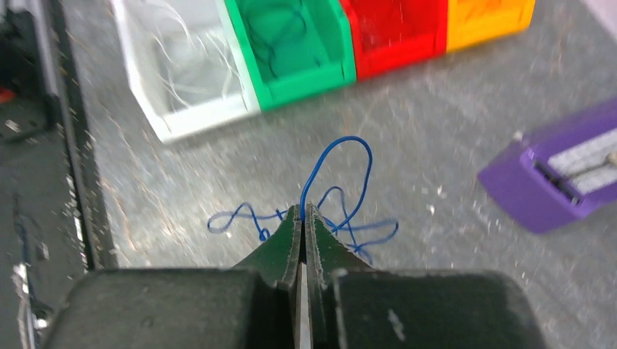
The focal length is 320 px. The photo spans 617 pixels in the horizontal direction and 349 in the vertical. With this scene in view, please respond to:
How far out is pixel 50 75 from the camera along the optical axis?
0.420 m

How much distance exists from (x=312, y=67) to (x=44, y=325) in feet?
1.381

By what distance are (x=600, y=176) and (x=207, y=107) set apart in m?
0.384

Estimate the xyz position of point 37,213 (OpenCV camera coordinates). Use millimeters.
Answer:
(-312, 45, 360)

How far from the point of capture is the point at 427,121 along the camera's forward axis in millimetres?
396

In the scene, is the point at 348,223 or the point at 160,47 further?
the point at 160,47

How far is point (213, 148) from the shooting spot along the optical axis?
1.267 feet

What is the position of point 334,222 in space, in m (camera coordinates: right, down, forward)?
(0.031, 0.055, 0.360)

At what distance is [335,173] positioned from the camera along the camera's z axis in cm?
37.7

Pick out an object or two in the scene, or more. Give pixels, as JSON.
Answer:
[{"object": "single blue cable", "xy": [348, 138]}]

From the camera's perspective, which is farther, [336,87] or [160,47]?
[160,47]

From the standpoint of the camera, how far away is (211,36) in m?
0.425

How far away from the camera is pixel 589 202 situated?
29.5 cm

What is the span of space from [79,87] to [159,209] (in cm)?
21.3

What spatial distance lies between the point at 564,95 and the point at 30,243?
67.5 centimetres

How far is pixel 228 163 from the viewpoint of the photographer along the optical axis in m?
0.381

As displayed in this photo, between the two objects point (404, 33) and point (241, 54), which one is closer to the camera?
point (241, 54)

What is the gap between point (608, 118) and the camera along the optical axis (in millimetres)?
249
